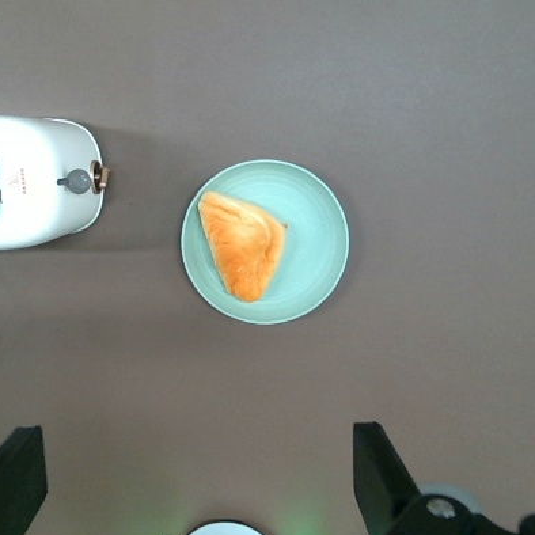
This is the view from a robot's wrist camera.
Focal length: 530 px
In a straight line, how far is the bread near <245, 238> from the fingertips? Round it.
~45 cm.
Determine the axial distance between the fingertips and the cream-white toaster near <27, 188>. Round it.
~34 cm.
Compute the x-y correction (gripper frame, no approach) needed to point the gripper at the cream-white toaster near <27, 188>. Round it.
Left 18 cm, up 6 cm.
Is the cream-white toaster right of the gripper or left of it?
Left.
